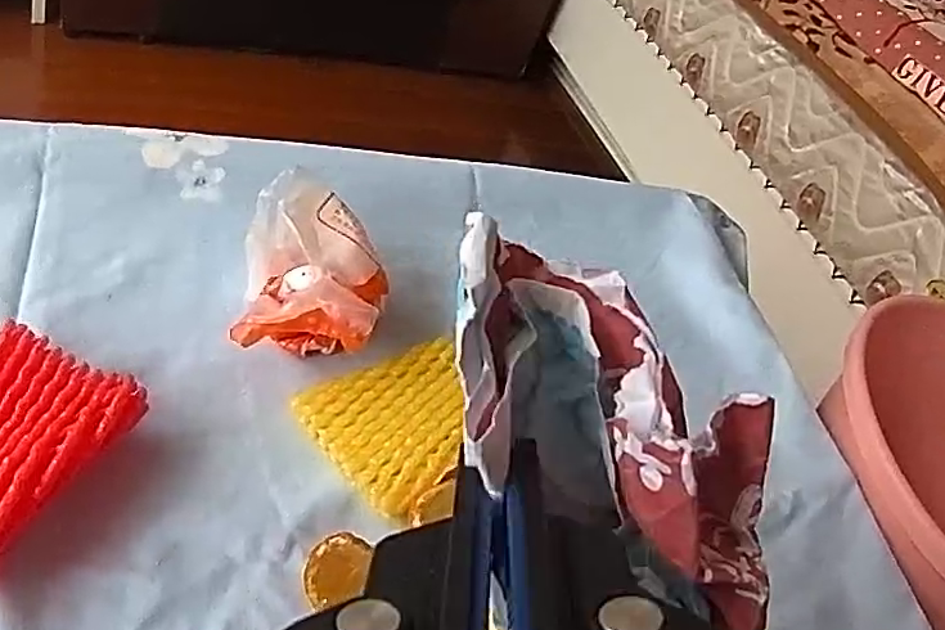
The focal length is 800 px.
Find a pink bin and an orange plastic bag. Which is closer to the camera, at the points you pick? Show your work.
Pink bin: pixel (914, 436), depth ≈ 46.2 cm
Orange plastic bag: pixel (314, 273), depth ≈ 28.3 cm
Depths: 28.3 < 46.2
Closer: orange plastic bag
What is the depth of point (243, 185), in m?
0.344
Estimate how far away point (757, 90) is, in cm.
99.7
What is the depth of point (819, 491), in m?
0.318
